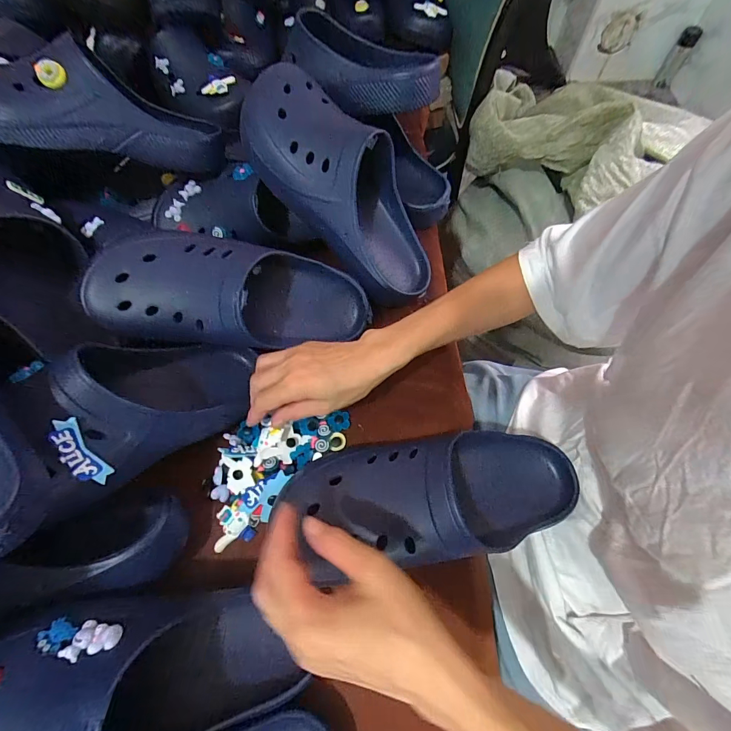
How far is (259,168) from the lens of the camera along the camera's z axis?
1.402ft

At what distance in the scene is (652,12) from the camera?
1.474 m

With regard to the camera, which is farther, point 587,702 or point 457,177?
point 457,177

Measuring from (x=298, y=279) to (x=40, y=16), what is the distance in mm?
613

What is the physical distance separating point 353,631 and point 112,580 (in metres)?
0.232

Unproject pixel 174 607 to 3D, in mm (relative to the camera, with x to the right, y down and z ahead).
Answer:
(-153, 194, 302)

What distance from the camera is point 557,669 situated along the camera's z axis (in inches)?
15.05

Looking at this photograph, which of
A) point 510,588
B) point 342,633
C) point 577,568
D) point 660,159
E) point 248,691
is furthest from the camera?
point 660,159

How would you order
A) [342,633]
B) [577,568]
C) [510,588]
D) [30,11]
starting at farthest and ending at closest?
[30,11] → [510,588] → [577,568] → [342,633]

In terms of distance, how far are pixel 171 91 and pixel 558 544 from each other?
2.860 feet

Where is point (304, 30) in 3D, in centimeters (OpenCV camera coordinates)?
(-7.3, -40.2, 45.4)

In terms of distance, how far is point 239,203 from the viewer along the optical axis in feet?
1.505

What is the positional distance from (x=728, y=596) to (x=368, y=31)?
3.326 feet

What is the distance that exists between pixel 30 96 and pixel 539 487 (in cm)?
63.8

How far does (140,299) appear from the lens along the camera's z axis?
36.4 cm

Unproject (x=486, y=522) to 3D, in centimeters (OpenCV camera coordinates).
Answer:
(11.4, 14.7, 35.5)

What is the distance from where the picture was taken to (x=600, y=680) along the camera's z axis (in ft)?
1.140

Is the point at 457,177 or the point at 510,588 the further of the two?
the point at 457,177

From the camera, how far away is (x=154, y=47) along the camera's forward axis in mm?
647

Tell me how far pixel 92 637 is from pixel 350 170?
17.67 inches

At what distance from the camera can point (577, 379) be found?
1.627 feet

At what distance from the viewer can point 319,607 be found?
0.212 m
